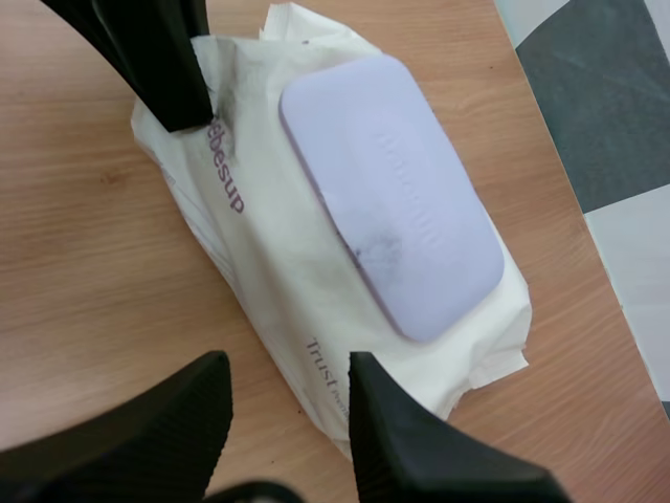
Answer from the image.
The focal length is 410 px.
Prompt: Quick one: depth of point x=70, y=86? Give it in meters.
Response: 0.200 m

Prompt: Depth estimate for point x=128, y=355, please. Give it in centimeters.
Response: 18.3 cm

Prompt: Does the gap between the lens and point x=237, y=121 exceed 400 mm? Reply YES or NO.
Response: NO

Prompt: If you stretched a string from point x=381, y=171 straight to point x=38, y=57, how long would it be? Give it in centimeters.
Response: 17.8 cm

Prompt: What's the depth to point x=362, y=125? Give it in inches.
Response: 6.8 in

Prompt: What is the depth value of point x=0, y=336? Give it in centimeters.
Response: 16.6 cm

